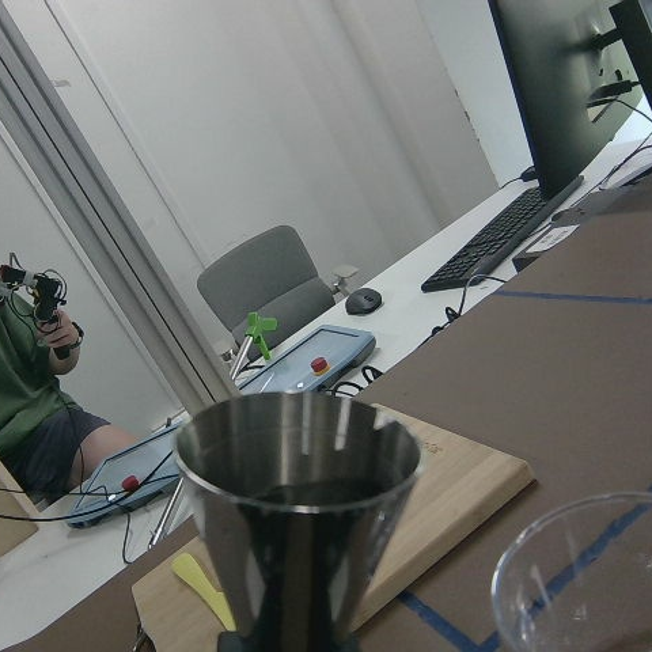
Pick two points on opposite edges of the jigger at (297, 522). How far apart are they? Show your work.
Actual size ~ 5.0 cm
Edge pixels: (196, 522), (395, 522)
Size in the image = 395 - 196 = 199 px
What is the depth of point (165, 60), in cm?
260.3
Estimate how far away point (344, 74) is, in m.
2.611
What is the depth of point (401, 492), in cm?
15.3
